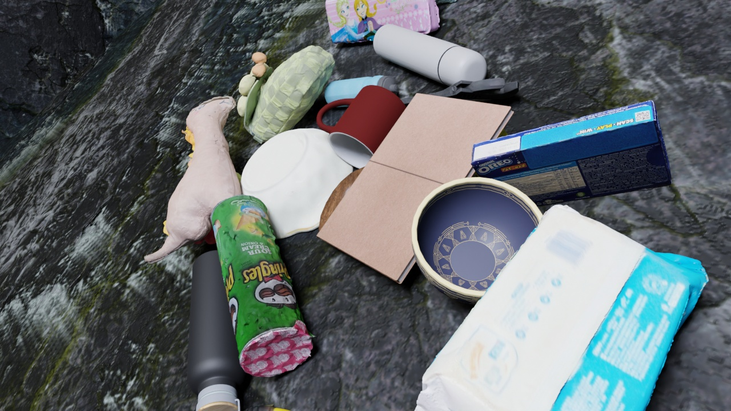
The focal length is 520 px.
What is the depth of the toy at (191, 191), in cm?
76.5
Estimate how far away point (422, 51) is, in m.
0.703
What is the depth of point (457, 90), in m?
0.665
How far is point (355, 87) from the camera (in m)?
0.753
